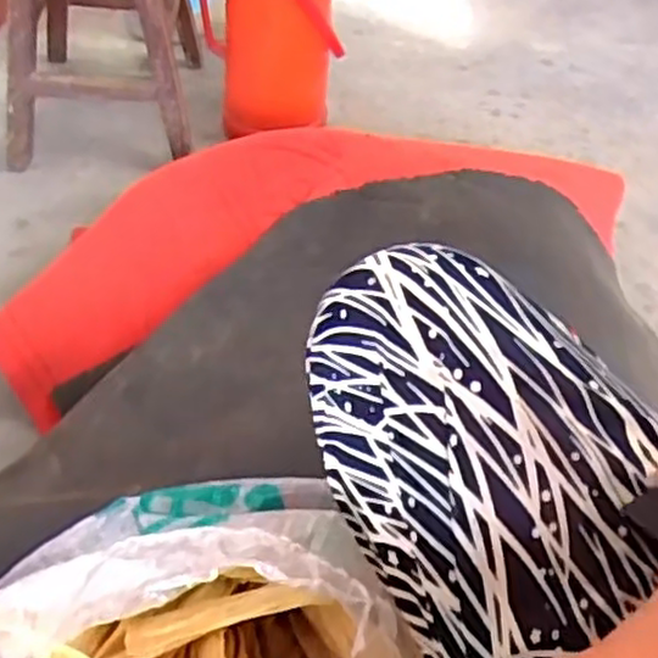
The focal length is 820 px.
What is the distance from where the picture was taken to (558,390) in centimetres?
36.5

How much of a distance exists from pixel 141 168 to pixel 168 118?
15.1cm

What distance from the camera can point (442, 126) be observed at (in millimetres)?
1359

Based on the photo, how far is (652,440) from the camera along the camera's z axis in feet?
1.19

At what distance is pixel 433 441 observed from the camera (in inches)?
14.54

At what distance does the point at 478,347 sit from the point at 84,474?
0.34 meters

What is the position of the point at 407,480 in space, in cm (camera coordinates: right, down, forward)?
(3.6, 6.8, 37.4)

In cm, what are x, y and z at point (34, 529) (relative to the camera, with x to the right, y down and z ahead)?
(-18.1, 12.3, 52.0)

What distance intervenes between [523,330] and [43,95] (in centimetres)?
90.9

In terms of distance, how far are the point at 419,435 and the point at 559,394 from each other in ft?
0.21

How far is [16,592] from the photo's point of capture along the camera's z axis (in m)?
0.42

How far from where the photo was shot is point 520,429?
35.8 cm

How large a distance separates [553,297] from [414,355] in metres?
0.43

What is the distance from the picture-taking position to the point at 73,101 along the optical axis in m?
1.11

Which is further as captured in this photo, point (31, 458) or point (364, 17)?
point (364, 17)

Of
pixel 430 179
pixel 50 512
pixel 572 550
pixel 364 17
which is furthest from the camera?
pixel 364 17

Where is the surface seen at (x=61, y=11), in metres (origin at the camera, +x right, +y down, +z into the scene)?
(-0.431, -0.513, 1.311)

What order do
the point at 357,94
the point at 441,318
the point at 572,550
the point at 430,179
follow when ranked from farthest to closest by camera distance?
the point at 357,94 → the point at 430,179 → the point at 441,318 → the point at 572,550

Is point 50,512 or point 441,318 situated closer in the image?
point 441,318

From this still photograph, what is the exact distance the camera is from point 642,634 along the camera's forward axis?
27.2 centimetres

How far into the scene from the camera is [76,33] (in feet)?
4.93

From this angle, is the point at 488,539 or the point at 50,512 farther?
the point at 50,512

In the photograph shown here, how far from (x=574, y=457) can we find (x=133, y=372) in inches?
17.22
